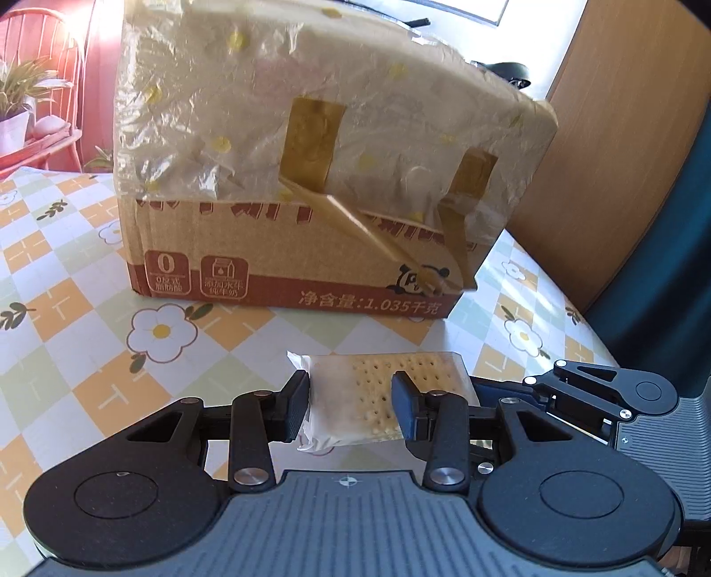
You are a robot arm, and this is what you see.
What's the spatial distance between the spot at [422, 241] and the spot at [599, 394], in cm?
16.5 centimetres
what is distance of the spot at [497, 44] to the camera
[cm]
81.8 centimetres
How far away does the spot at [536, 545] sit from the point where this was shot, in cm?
3.7 centimetres
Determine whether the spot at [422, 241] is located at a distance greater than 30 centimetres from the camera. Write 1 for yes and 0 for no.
0
